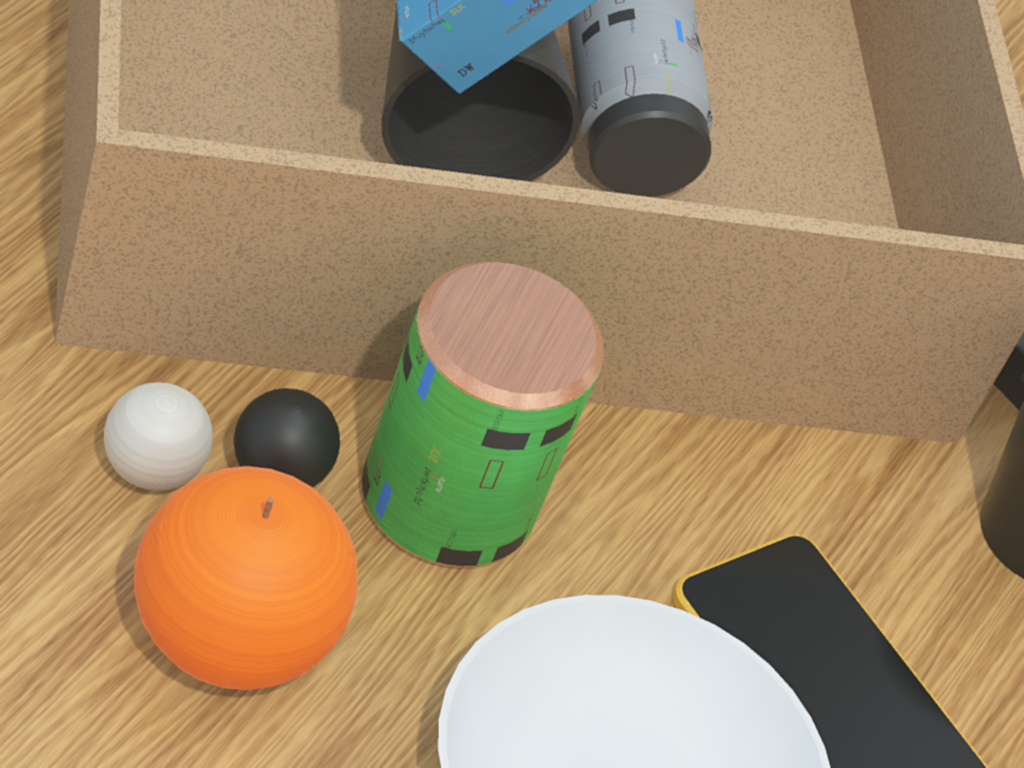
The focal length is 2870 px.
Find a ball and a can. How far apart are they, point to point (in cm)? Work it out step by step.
Ball: pixel (288, 435), depth ≈ 113.1 cm
Can: pixel (480, 413), depth ≈ 108.4 cm
Offset in the image plane ≈ 7.7 cm
Depth offset = 113.1 − 108.4 = 4.7 cm
Total distance = √(offset in the image plane² + depth offset²) = √(7.7² + 4.7²) = 9.0 cm
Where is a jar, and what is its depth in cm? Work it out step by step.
Pixel: (642, 94)
Edges: (578, 104), (707, 88)
Apparent size = √((707 − 578)² + (104 − 88)²) = 130 px
Actual size ≈ 5.9 cm
Depth = focal length × actual size ÷ apparent size = 2870 × 5.9 ÷ 130 = 130.3 cm
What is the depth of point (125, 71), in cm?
129.0
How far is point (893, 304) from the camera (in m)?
1.200
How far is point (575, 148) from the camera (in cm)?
133.2
